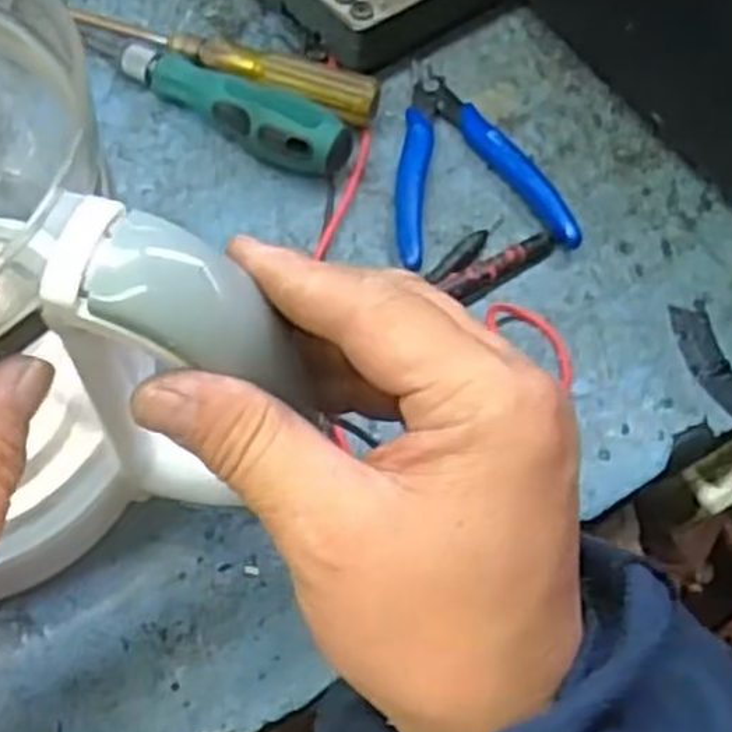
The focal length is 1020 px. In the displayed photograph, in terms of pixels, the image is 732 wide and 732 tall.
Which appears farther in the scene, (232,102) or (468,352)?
(232,102)

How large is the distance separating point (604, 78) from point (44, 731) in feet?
1.287

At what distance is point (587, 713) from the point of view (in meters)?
0.232

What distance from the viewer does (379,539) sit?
0.778 feet

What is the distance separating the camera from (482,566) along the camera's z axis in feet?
0.773

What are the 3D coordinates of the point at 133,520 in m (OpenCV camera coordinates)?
(-0.089, 0.059, 0.385)

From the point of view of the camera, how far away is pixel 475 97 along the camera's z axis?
497 millimetres

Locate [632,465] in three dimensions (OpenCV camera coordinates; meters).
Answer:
(0.108, 0.040, 0.414)

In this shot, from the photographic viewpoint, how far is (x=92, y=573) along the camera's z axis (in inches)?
14.88

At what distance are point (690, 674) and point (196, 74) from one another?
32.8 centimetres

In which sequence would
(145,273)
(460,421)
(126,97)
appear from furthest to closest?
(126,97)
(145,273)
(460,421)

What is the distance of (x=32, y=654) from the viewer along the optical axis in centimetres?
36.2

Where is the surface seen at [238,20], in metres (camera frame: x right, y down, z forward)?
(-0.065, -0.176, 0.517)

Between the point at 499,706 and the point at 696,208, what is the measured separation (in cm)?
30.9

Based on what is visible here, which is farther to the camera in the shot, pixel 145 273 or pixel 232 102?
pixel 232 102

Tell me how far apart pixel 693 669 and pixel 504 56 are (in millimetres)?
335

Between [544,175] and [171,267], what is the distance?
25.5 centimetres

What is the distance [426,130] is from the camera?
47.5cm

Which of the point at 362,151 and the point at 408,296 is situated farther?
the point at 362,151

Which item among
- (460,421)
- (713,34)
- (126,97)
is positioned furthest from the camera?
(126,97)

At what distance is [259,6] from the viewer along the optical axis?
520 millimetres

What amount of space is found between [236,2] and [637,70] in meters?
0.205

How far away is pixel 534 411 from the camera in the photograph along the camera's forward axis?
0.240 metres
